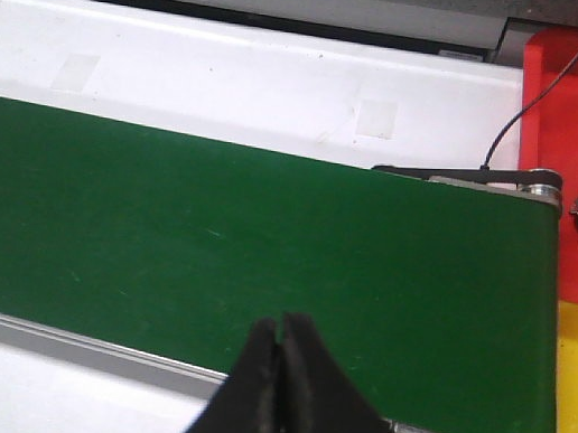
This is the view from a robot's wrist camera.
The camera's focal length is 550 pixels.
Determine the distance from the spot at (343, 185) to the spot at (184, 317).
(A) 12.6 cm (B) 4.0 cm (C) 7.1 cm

(A) 12.6 cm

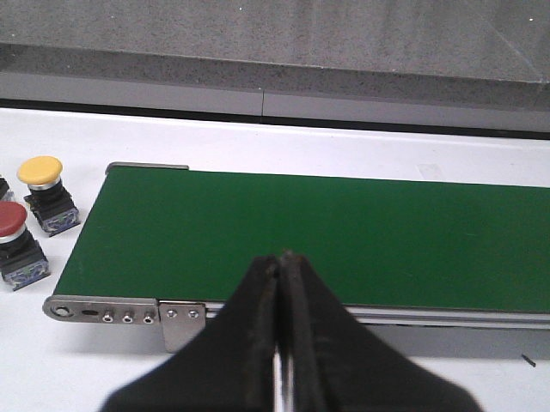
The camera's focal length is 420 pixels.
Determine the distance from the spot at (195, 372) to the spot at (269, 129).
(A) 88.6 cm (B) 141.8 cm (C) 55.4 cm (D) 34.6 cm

(C) 55.4 cm

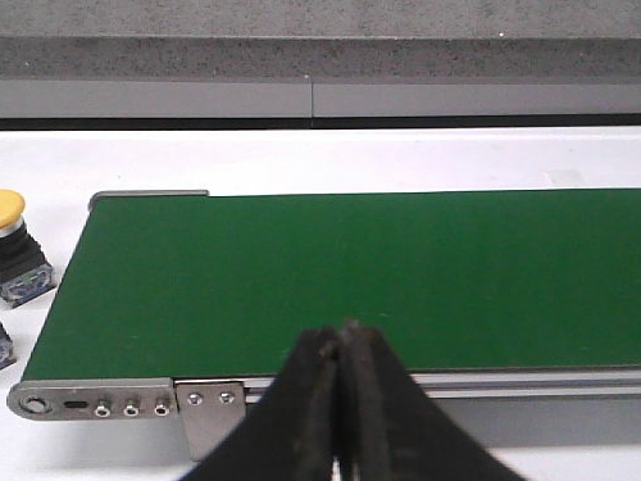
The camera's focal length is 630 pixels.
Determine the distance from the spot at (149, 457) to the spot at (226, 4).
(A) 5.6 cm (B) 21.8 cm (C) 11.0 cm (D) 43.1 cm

(D) 43.1 cm

